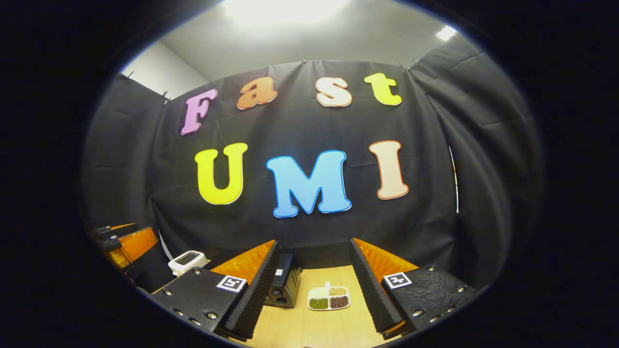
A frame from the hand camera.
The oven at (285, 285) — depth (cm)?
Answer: 35.7 centimeters
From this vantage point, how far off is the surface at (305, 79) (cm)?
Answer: 65.8 centimeters
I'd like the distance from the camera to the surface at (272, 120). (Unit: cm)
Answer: 64.0 centimeters
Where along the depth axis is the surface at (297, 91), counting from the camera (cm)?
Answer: 64.9 centimeters
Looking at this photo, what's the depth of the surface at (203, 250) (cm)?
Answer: 58.2 centimeters
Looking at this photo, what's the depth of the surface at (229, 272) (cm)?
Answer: 7.8 centimeters
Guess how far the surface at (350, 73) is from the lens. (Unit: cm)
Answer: 65.7 centimeters
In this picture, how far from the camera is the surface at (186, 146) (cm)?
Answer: 62.3 centimeters
